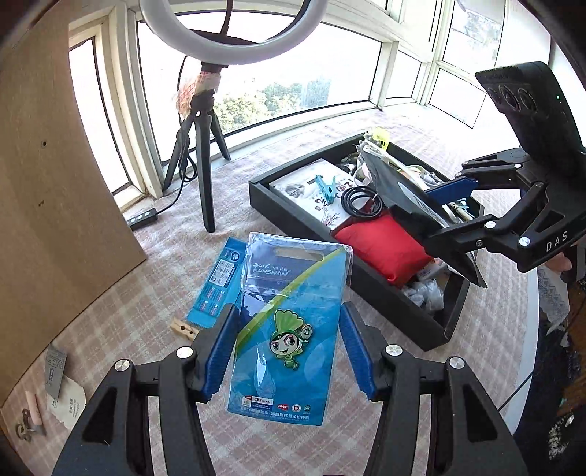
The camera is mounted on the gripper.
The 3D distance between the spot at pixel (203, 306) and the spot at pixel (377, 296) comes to 0.19 m.
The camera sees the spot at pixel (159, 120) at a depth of 0.30 m.
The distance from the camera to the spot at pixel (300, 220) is 0.26 m.
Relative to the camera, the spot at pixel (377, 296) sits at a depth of 0.23 m.
